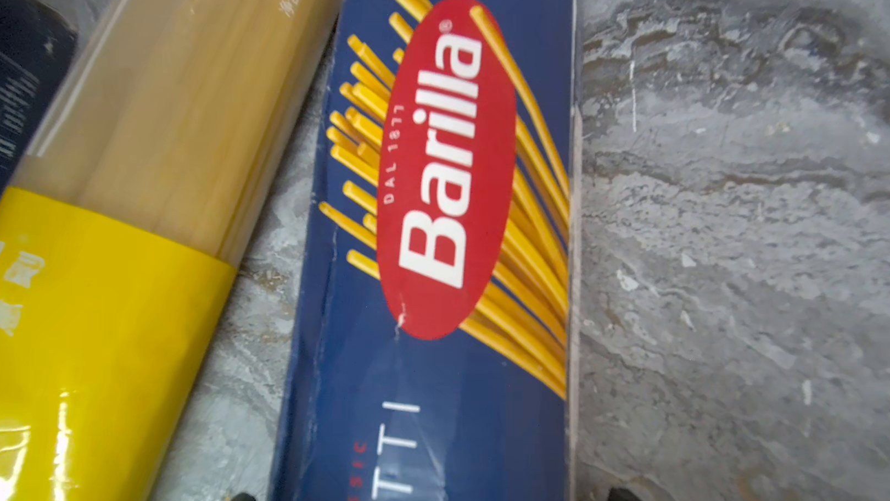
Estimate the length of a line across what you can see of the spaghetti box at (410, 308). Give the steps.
Physical size ≈ 6.4 cm
Edges: (298, 303), (570, 316)
Apparent size = √((570 - 298)² + (316 - 303)²) = 272 px
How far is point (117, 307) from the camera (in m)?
0.104
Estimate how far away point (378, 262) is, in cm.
8.6
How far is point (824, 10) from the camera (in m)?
0.127
